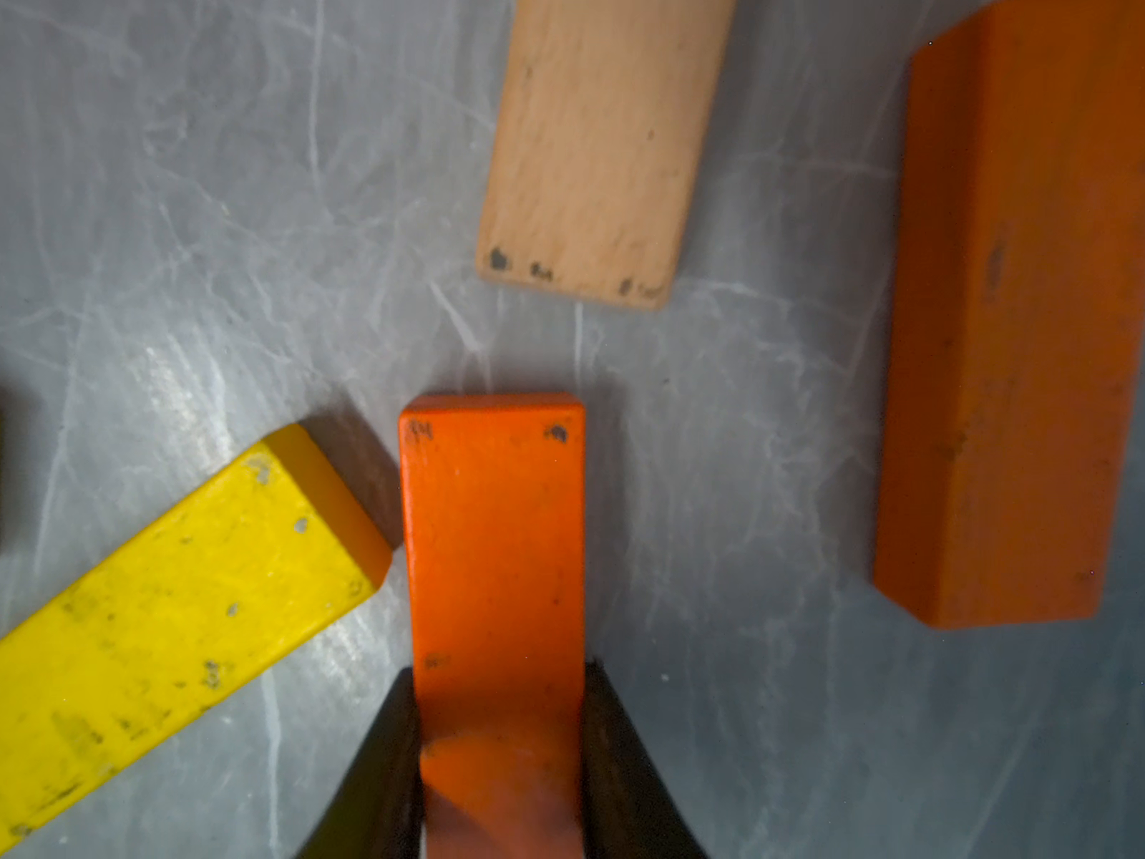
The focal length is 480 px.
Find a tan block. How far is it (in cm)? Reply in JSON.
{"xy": [600, 149], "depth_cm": 6.7}
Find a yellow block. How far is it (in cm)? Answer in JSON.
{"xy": [130, 641], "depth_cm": 8.0}
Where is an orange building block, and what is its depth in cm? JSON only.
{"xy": [494, 534], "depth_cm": 7.6}
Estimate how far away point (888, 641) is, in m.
0.097
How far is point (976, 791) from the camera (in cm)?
10.4
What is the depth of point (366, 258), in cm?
8.3
